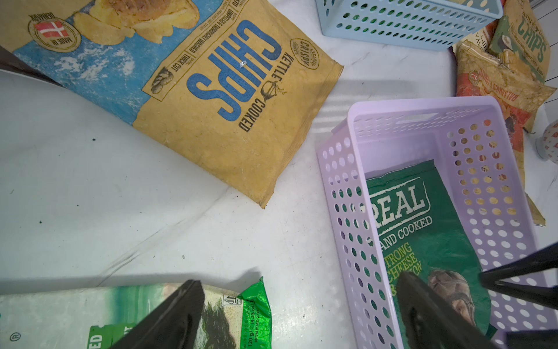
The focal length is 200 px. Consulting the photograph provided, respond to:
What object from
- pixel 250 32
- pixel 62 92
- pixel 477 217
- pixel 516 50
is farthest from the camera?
pixel 516 50

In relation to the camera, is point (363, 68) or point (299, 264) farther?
point (363, 68)

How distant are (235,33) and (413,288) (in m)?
0.251

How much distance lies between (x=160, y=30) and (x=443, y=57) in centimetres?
46.0

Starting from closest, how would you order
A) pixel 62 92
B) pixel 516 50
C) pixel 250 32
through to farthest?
1. pixel 62 92
2. pixel 250 32
3. pixel 516 50

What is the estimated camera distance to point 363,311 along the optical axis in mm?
203

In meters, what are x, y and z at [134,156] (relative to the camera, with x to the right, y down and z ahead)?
(-0.140, -0.017, 0.178)

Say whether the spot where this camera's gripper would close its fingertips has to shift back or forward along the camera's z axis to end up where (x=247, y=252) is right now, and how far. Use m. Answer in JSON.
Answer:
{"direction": "forward", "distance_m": 0.106}

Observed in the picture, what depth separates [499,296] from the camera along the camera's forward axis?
0.267 metres

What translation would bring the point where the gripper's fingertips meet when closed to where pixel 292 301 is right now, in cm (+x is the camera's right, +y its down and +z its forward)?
(0.5, 7.8, 11.7)

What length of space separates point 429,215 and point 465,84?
24.2 centimetres

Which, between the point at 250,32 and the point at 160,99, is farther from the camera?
the point at 250,32

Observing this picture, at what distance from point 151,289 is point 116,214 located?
2.65 inches

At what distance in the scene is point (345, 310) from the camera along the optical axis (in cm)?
23.2

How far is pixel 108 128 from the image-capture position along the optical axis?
0.569ft

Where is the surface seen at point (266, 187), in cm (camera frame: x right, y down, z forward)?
(-2.1, 1.2, 19.7)

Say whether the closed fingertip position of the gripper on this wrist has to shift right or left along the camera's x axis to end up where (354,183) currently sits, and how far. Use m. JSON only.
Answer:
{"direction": "right", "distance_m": 0.060}

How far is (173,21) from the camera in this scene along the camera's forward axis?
0.620 ft

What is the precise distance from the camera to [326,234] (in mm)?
236

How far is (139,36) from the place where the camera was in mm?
176

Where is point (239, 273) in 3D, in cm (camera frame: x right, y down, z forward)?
(-4.9, 9.2, 19.7)

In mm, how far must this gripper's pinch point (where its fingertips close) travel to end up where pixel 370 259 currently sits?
110

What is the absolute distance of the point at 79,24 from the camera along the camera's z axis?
0.529ft

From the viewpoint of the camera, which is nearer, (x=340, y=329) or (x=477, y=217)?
(x=340, y=329)

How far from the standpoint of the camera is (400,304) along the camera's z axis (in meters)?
0.089

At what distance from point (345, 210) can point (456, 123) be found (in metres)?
0.240

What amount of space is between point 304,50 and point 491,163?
29.0 cm
